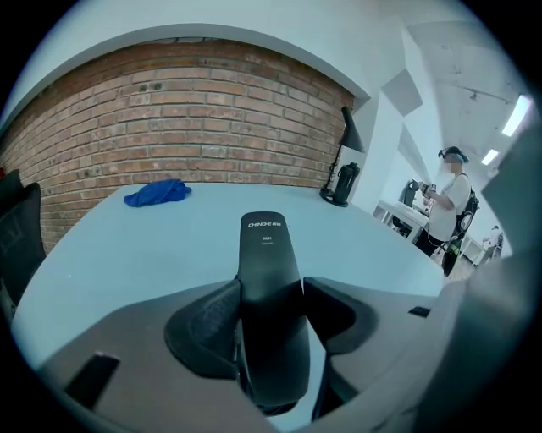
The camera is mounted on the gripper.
Q1. What distance separates pixel (227, 264) from the handset at (268, 271)?
(1) 15 cm (2) 7 cm
A1. 1

Q2. What distance separates pixel (178, 113) from pixel (376, 127)?
(1) 257 cm (2) 161 cm (3) 101 cm
A2. 3

Q3. What distance separates pixel (349, 219) from pixel (219, 117)?
(1) 101 cm (2) 70 cm
A3. 2

Q4. What distance separates pixel (257, 245) from pixel (309, 232)?
(1) 18 cm (2) 27 cm
A4. 2

Q5. Which sits in front relative to the camera, pixel (309, 232) or the handset at (268, 271)?
(1) pixel (309, 232) (2) the handset at (268, 271)
A5. 2

Q6. Pixel (257, 245) or pixel (376, 127): which one is nearer the camera?
(1) pixel (257, 245) (2) pixel (376, 127)
A6. 1

